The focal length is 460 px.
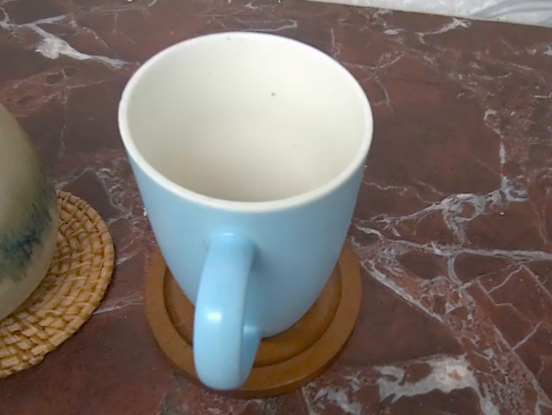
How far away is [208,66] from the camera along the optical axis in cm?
18.8

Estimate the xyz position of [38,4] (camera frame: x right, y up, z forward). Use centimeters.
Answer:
(-18.3, 14.6, 40.6)

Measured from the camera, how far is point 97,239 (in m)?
0.260

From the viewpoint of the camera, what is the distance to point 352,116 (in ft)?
0.560

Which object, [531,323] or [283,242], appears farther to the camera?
[531,323]

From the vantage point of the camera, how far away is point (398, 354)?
8.85 inches

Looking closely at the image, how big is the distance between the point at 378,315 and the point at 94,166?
0.622 ft

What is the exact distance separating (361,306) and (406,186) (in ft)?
0.305

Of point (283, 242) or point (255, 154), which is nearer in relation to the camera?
point (283, 242)

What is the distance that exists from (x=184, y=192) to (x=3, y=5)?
0.349 m

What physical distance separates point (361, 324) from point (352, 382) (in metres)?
0.030

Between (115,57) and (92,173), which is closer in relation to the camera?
(92,173)

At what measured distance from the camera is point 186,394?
0.213m

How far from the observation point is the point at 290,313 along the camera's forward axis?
189 mm

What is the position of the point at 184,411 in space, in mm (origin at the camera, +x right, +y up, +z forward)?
(-40, -87, 208)

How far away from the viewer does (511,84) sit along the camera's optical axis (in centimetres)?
37.2

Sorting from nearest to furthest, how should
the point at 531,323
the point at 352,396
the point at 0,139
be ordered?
the point at 0,139 < the point at 352,396 < the point at 531,323

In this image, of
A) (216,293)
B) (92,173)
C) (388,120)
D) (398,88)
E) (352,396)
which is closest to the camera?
(216,293)

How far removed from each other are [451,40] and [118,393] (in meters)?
0.367

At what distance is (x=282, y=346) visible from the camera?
216 mm

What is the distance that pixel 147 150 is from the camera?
0.543 feet

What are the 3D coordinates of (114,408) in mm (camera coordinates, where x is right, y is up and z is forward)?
(-71, -84, 209)

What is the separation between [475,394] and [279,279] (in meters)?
0.125
